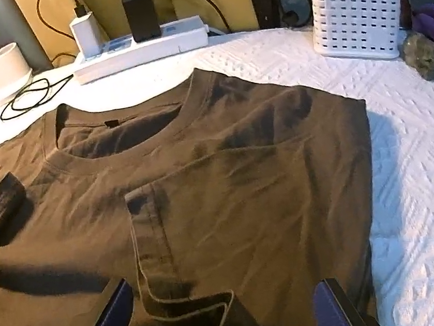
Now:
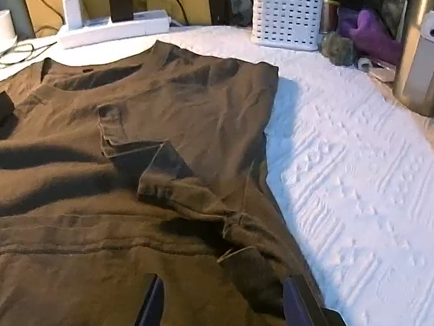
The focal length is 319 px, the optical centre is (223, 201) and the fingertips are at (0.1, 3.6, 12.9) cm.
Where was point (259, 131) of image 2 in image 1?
[363, 244]
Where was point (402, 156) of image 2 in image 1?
out of view
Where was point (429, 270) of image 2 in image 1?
out of view
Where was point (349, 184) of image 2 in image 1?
out of view
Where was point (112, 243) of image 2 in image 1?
out of view
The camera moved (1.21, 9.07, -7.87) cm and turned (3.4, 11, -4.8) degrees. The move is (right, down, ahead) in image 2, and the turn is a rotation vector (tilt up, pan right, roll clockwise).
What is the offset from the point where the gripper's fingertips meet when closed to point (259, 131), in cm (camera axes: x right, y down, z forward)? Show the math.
In image 1: (363, 244)
Lens distortion: large, but it mostly cancels out here
Corrected for the turn = (363, 244) rotated by (-3.4, -11, 4.8) degrees = (291, 269)
Disparity in y = 269 - 131 = 138 px
Pixels from centre = 269 - 201 = 68 px
Depth = (focal length · move down - pixels from centre · move ahead) / disparity = (319 · 9.07 - 68 · (-7.87)) / 138 = (2893.33 - (-535.16)) / 138 = 3428.49 / 138 = 24.8 cm
Right of the camera ≈ 2.9 cm
Down from the camera ≈ -5.6 cm
Offset = (right, down, depth) - fingertips = (2.9, -5.6, 24.8) - (0.1, 3.6, 12.9) = (2.8, -9.2, 11.9) cm
Would the fingertips close on that exact spot? no
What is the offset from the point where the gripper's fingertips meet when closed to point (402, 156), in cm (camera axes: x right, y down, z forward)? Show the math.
In image 1: out of view, so can't triangulate
Depth ≈ 24.9 cm
Right of the camera ≈ 15.8 cm
Down from the camera ≈ -4.0 cm
Offset = (right, down, depth) - fingertips = (15.8, -4.0, 24.9) - (0.1, 3.6, 12.9) = (15.7, -7.6, 12.0) cm
Would the fingertips close on that exact spot? no
